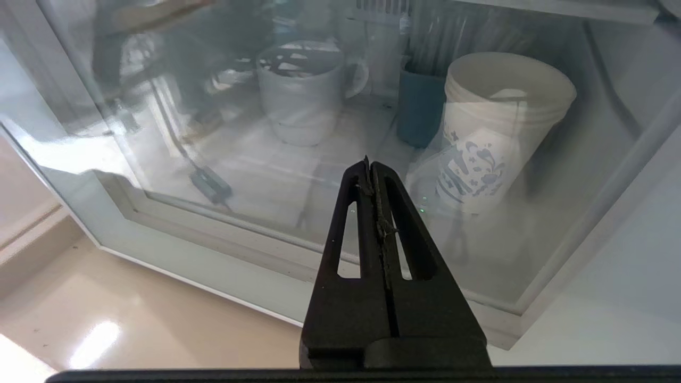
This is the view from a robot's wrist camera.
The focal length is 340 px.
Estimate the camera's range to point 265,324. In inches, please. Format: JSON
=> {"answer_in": 10.3}
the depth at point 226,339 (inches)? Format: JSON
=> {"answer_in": 10.1}
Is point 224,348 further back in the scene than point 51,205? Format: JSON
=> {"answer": false}
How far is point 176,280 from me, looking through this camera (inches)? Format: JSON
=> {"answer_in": 11.4}
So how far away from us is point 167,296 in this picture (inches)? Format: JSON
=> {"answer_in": 11.0}
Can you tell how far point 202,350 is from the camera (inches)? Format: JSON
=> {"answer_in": 9.9}
